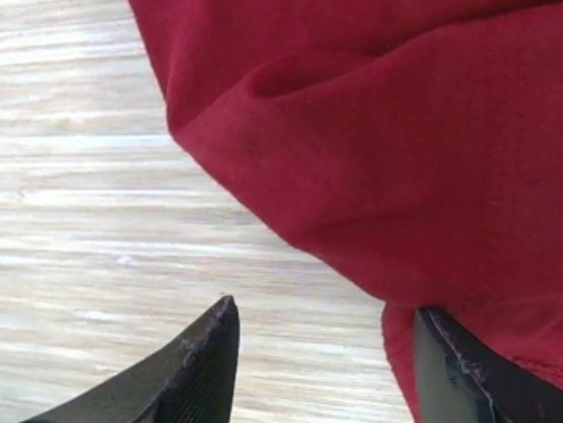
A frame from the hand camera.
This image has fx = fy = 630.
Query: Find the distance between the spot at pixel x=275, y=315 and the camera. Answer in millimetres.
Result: 196
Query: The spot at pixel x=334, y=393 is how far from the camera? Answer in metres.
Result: 0.20
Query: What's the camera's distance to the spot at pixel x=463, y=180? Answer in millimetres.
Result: 139
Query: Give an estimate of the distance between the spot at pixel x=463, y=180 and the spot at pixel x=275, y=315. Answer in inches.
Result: 3
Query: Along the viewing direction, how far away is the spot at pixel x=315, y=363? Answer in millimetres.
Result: 196
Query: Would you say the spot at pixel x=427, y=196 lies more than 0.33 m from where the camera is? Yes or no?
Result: No.
